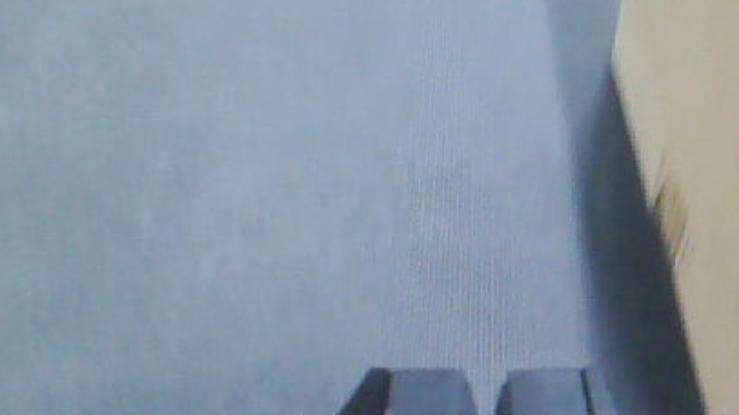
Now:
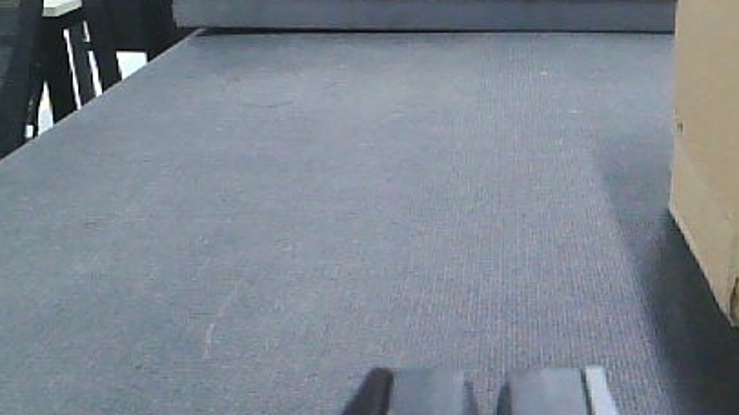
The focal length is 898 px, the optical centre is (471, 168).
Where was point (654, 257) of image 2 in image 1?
[590, 121]
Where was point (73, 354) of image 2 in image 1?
[9, 240]
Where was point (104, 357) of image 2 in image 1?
[41, 245]
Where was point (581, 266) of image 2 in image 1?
[516, 135]
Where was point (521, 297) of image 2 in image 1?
[455, 176]
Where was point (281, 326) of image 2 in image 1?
[217, 208]
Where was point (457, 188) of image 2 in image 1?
[397, 19]
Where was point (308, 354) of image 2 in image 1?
[245, 245]
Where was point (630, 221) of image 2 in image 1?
[570, 73]
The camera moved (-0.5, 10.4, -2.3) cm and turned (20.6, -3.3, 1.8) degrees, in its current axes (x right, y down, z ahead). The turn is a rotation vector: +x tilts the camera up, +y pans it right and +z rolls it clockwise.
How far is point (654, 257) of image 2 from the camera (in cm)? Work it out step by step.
Match in image 1: (590, 121)
Lens distortion: small
Without the rotation = (590, 121) rotated by (-20.6, 3.3, -1.8) degrees = (654, 449)
Parallax in y = 449 − 257 = 192 px
Pixels from centre = 449 − 168 = 281 px
Depth = (focal length × move down − pixels from centre × move ahead) / parallax = (898 × 10.4 − 281 × (-2.3)) / 192 = (9339.2 − (-646.3)) / 192 = 9985.5 / 192 = 52.0 cm
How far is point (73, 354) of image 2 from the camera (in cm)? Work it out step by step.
Match in image 1: (9, 240)
Lens distortion: small
Without the rotation = (9, 240) rotated by (-20.6, 3.3, -1.8) degrees = (38, 598)
Parallax in y = 598 − 354 = 244 px
Pixels from centre = 598 − 168 = 430 px
Depth = (focal length × move down − pixels from centre × move ahead) / parallax = (898 × 10.4 − 430 × (-2.3)) / 244 = (9339.2 − (-989)) / 244 = 10328.2 / 244 = 42.3 cm
